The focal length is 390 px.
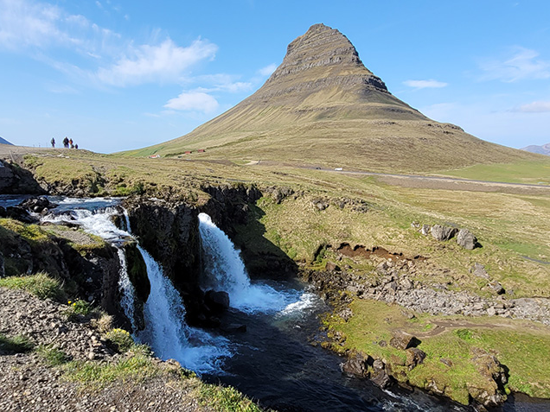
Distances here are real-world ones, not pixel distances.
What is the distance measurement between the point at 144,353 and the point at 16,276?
6.19 m

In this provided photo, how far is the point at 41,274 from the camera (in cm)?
1264

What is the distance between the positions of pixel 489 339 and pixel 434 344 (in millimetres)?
3428

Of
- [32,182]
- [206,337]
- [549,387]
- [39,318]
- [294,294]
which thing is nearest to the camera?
[39,318]

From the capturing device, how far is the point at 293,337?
2534 centimetres

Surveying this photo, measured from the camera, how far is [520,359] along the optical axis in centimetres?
2183

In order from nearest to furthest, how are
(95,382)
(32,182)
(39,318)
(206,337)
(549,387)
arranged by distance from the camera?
(95,382)
(39,318)
(549,387)
(206,337)
(32,182)

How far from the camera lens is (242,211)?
4273 centimetres

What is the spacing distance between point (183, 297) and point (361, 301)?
13.3m

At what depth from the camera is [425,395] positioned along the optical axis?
19998mm

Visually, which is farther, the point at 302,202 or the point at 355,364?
the point at 302,202

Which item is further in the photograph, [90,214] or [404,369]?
[90,214]

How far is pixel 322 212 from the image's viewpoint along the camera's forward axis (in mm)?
43556

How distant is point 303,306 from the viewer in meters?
30.0

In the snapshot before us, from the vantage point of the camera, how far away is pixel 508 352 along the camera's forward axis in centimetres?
2234

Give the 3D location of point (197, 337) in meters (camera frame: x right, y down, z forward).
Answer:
(-4.86, 8.12, 24.01)

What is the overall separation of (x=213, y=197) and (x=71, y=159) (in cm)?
2621

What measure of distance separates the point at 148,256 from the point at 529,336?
921 inches

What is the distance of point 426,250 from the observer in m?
36.3

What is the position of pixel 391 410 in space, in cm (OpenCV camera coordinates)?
(541, 968, 1889)

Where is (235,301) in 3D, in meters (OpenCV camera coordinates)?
(-3.20, 7.49, 30.79)

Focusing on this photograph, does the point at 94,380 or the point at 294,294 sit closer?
the point at 94,380

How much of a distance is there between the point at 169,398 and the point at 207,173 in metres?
52.4
